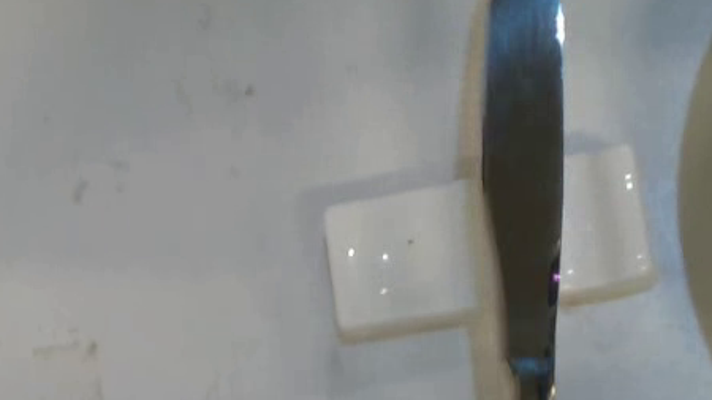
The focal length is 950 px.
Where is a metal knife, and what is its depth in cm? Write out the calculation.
Position in the image: (521, 192)
Edges: (484, 200), (562, 200)
Size in the image = 562 - 484 = 78 px
Real size ≈ 1.3 cm
Distance = focal length * real size / size in the image = 950 * 1.3 / 78 = 15.8 cm
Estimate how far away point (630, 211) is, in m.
0.21
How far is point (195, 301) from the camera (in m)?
0.25
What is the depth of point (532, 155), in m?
0.16
